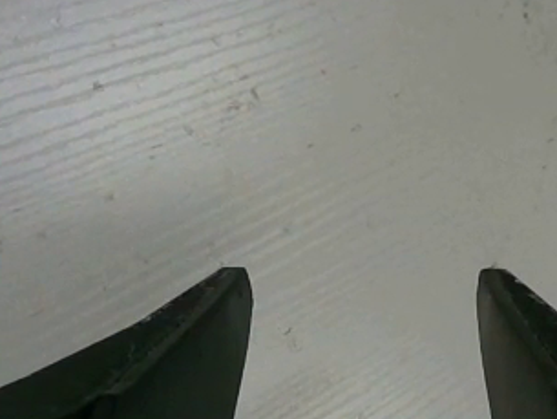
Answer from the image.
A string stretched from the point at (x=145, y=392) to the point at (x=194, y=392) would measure 21 millimeters.
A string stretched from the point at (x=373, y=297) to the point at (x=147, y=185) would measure 76 millimeters.
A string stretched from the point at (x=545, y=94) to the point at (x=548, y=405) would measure 205 millimeters.
